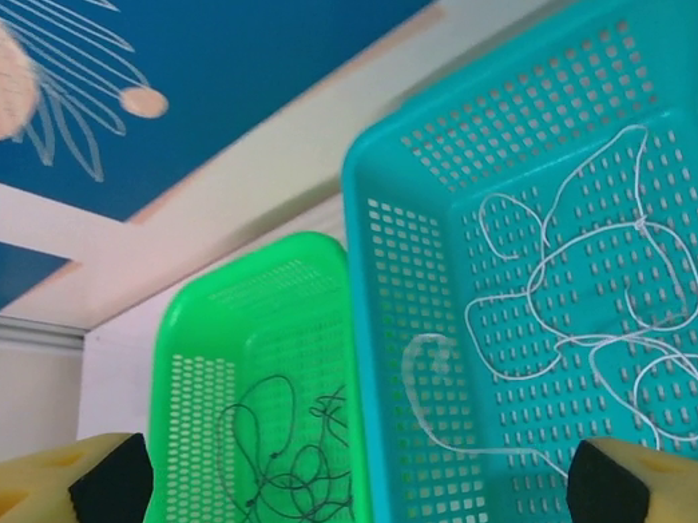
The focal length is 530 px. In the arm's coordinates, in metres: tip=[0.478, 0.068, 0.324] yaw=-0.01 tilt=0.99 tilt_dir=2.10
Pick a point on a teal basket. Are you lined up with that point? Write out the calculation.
Teal basket: pixel (665, 52)
Spot straight below the gripper: (665, 455)
Offset right in the image: about 0.050 m
Offset up in the image: about 0.236 m
Image right, in the arm's axes = (cos(yaw), sin(yaw)) = (cos(-0.01), sin(-0.01)) = (1.000, -0.010)
Image up, in the arm's axes = (-sin(yaw), cos(yaw)) = (0.010, 1.000)
Move = offset right * image right + offset up * image up = 0.050 * (1.000, -0.010) + 0.236 * (0.010, 1.000) = (0.052, 0.235) m
New position = tip + move = (0.478, 0.068) + (0.052, 0.235) = (0.530, 0.303) m
Distance to move = sqrt(0.052^2 + 0.235^2) = 0.241 m
Lined up (within 0.02 m)? 0.241 >= 0.02, so no
